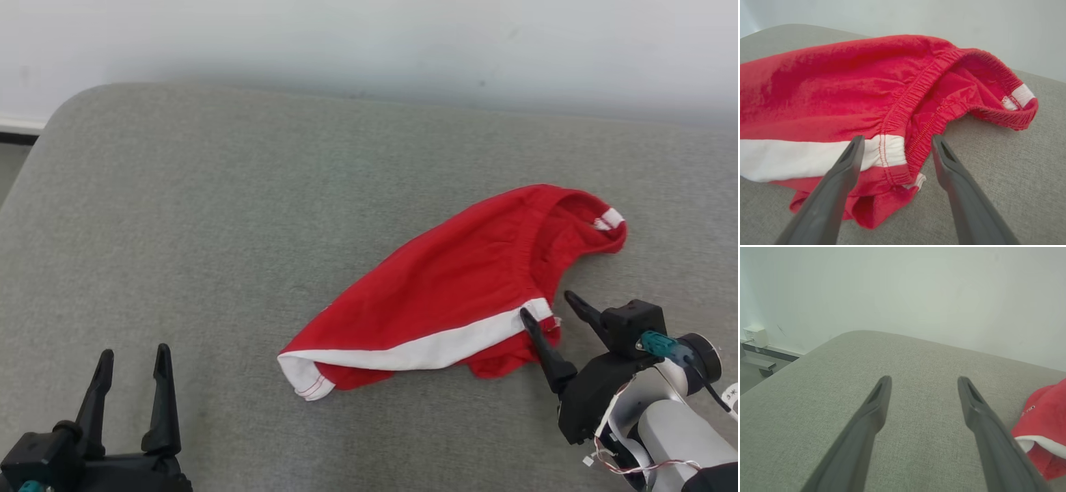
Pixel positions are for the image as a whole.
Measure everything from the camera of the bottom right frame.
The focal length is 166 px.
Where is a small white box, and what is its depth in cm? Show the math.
Position in the image: (755, 336)
Edges: (752, 324), (760, 347)
Size in pixels = √((760 − 752)² + (347 − 324)²) = 24 px
Actual size ≈ 12.4 cm
Distance from the camera = focal length × actual size ÷ size in pixels = 166 × 12.4 ÷ 24 = 85.8 cm
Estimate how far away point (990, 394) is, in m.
0.288
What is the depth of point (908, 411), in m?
0.242
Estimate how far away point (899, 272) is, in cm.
56.8
